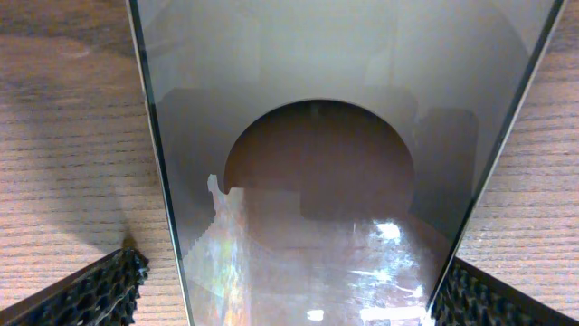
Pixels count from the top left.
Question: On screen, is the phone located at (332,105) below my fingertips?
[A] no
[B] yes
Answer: A

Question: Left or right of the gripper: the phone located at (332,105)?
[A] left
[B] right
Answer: B

